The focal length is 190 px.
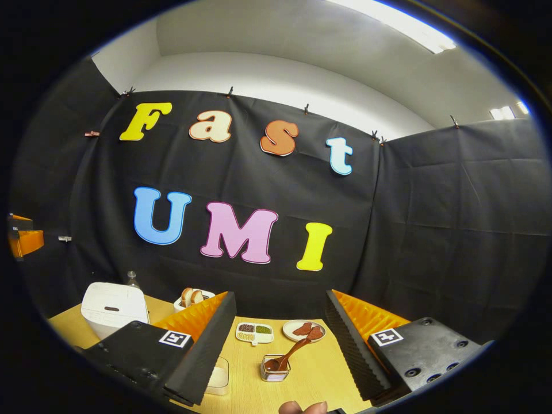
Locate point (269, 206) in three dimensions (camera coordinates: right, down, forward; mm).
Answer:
(-33, -2, 930)

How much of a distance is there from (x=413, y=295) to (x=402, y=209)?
1.781 feet

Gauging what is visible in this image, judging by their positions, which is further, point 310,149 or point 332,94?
point 332,94

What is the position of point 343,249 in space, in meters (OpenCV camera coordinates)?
(0.389, 0.276, 0.987)

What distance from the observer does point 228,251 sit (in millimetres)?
870

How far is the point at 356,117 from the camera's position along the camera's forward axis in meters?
1.307

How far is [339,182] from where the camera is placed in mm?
1035

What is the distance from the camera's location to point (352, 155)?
1.081m

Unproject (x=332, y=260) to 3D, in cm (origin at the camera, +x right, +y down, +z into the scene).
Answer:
(32.0, 34.1, 97.0)

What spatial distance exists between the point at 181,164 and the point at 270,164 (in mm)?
478

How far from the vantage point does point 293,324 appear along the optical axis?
2.269ft

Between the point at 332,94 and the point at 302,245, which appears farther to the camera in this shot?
the point at 332,94

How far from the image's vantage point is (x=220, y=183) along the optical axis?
89.5cm

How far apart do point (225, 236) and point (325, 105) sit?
135.6cm

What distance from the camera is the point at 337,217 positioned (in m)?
1.000

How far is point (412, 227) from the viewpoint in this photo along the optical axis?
77.9 cm

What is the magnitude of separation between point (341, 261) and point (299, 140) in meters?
0.841

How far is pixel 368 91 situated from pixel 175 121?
6.501 feet

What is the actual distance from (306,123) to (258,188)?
1.882ft

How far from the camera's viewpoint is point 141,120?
30.03 inches
